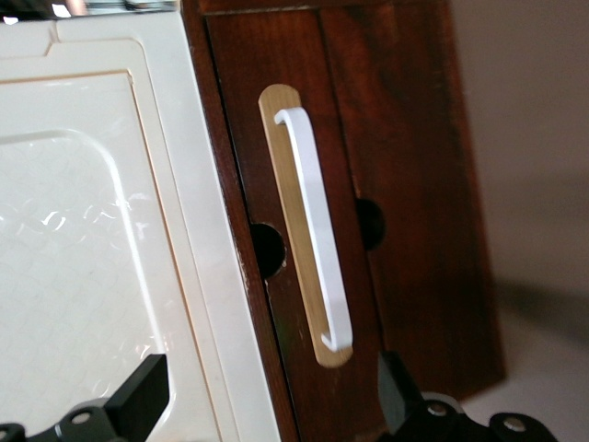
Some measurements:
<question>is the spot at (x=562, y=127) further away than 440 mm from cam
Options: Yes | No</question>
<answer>No</answer>
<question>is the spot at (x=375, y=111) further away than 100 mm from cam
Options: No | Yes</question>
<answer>Yes</answer>
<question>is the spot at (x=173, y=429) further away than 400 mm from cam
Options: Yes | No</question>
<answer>No</answer>
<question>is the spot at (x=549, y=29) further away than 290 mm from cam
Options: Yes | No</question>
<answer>No</answer>
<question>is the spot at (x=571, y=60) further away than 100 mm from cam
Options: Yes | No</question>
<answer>Yes</answer>
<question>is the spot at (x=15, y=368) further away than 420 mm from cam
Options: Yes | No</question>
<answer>No</answer>
